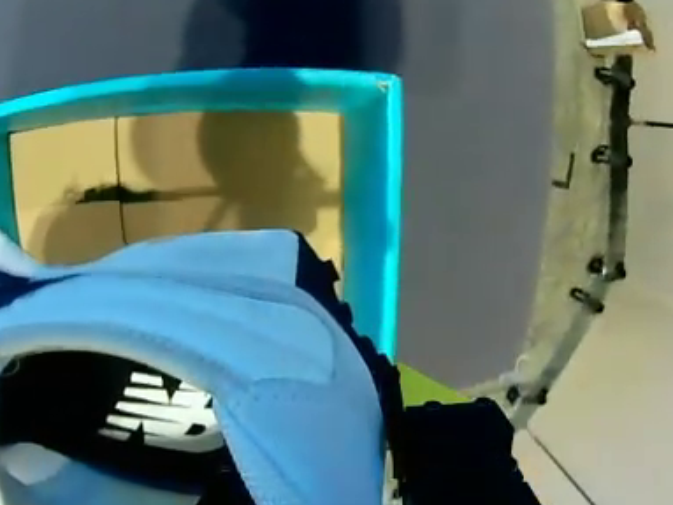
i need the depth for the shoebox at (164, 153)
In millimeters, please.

The camera is 297 millimeters from the shoebox at (164, 153).

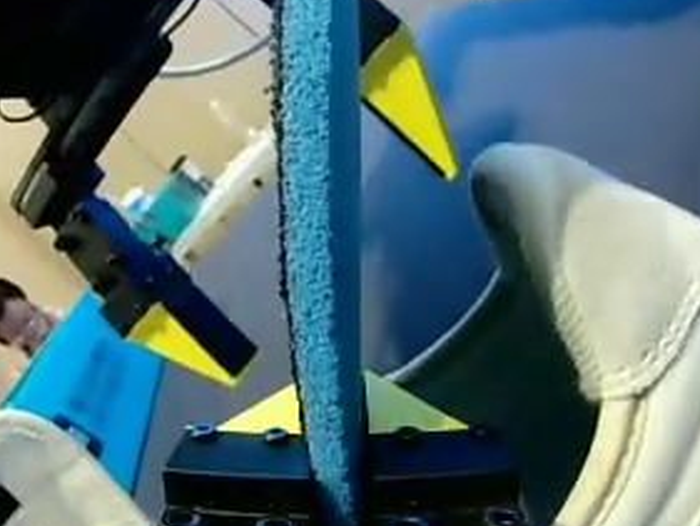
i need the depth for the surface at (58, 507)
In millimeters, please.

The camera is 117 millimeters from the surface at (58, 507).

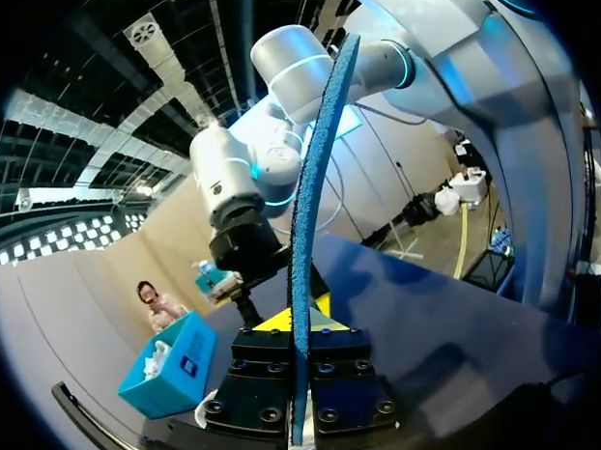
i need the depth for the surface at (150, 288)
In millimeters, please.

The camera is 1551 millimeters from the surface at (150, 288).

